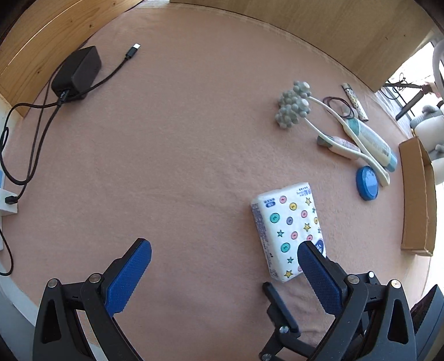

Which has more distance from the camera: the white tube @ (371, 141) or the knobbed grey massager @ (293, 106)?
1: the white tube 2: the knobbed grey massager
1: the white tube
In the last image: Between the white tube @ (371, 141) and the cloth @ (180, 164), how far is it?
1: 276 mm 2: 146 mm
1: 276 mm
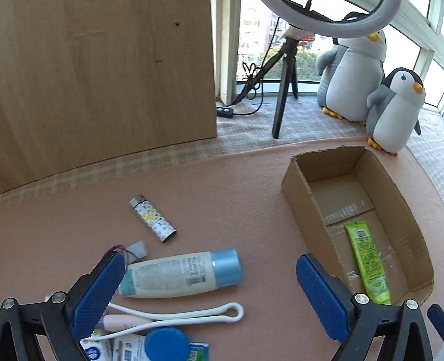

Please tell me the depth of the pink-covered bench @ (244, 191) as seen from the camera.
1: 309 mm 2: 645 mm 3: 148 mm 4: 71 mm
1: 309 mm
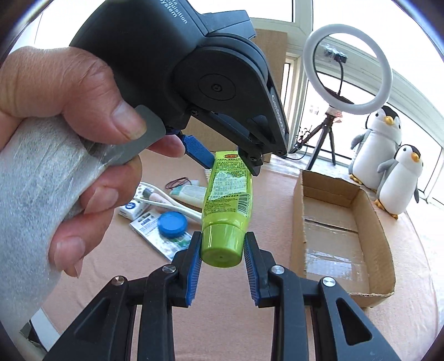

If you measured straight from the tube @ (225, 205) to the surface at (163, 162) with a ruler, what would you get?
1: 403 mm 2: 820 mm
1: 403 mm
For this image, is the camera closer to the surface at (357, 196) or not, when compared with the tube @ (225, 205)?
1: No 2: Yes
1: No
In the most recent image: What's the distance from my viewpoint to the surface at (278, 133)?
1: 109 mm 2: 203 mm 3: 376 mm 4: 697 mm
1: 109 mm
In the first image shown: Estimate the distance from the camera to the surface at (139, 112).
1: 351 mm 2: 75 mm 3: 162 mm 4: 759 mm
3: 162 mm
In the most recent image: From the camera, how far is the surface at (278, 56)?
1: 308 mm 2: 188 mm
1: 308 mm
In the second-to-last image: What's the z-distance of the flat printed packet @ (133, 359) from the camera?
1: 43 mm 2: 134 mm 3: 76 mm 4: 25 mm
2: 134 mm
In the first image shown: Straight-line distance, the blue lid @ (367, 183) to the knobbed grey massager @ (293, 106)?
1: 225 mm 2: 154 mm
2: 154 mm
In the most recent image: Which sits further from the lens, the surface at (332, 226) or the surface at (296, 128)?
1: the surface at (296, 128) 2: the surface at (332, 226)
1: the surface at (296, 128)
